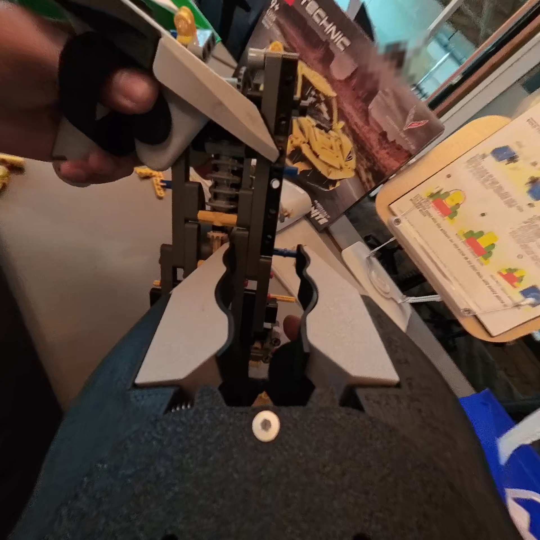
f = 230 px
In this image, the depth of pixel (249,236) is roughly 5.3 inches.
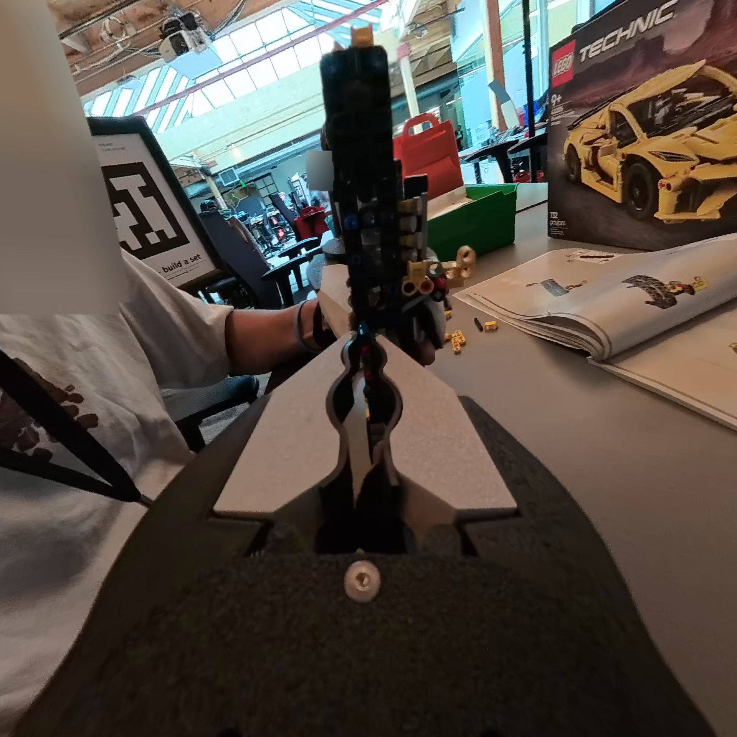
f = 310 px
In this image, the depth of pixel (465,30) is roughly 195.8 inches.
